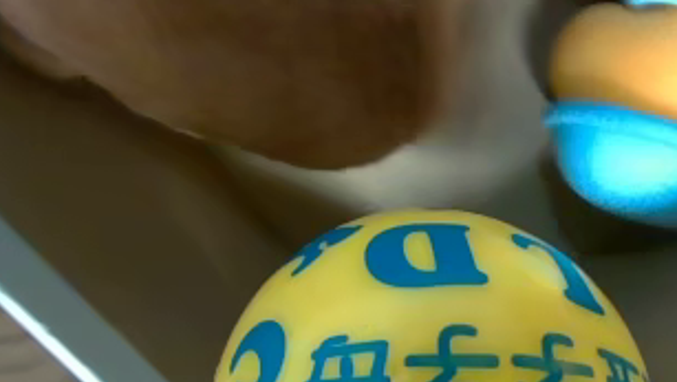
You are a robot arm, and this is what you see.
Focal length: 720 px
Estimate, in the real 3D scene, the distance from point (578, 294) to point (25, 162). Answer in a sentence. The vector from point (578, 294) to point (25, 162) has a length of 9.7 cm.
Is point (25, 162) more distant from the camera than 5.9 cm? yes
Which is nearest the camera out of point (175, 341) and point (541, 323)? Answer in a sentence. Weighing point (175, 341) against point (541, 323) for camera distance, the nearer is point (541, 323).
